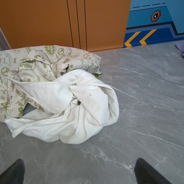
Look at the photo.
Aligning the TCP with the plain white garment at column 71, row 105 requires a shift to the left.
